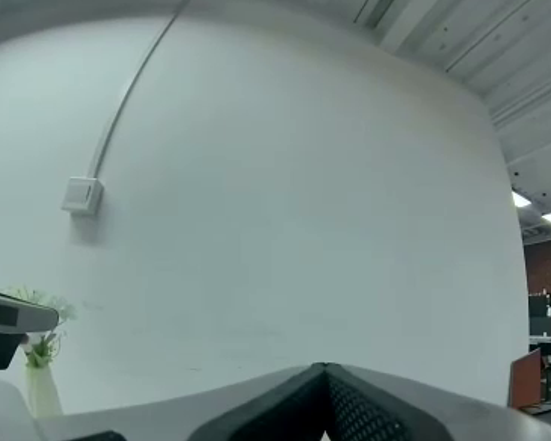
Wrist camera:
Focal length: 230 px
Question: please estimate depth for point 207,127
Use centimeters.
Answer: About 70.8 cm from the camera.

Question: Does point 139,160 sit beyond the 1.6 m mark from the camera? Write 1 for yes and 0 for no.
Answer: 0

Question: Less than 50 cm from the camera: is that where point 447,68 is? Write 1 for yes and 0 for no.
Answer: 0

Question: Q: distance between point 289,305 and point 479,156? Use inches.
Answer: 53.7 in

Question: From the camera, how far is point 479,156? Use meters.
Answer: About 1.005 m.

